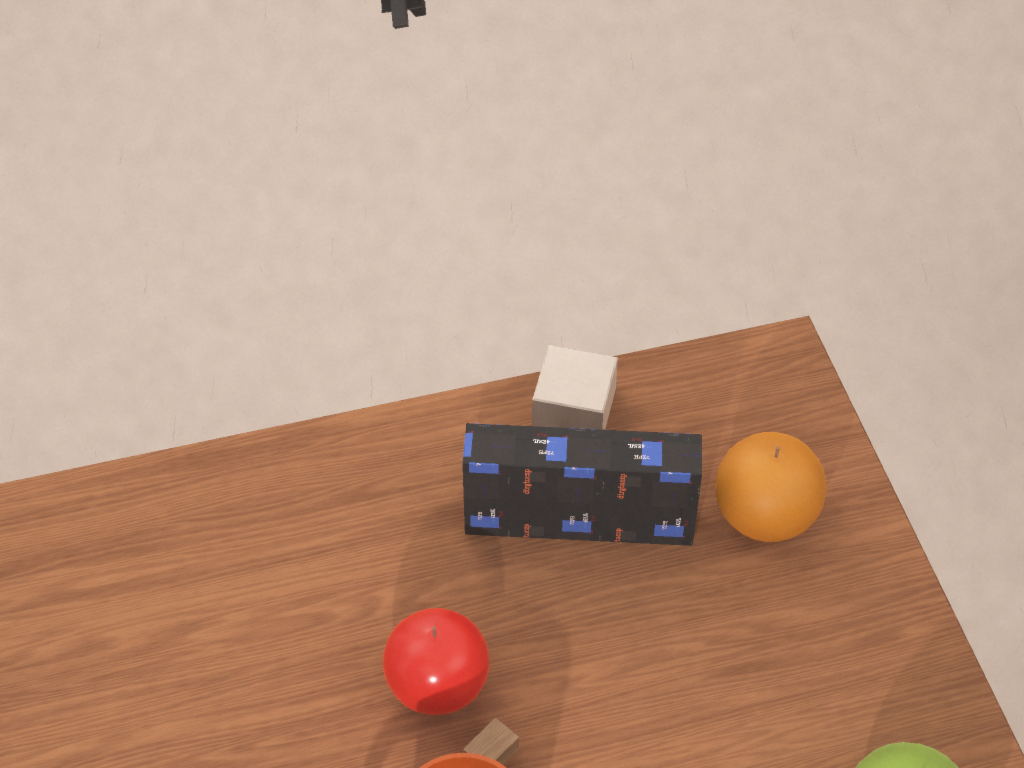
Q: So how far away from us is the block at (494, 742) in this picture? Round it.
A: It's about 125cm away.
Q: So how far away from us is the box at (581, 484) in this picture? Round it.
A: It's about 132cm away.
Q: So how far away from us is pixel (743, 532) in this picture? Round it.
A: It's about 135cm away.
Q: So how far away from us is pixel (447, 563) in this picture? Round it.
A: It's about 137cm away.
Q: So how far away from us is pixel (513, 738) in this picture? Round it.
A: It's about 126cm away.
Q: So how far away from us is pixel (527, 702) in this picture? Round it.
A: It's about 129cm away.
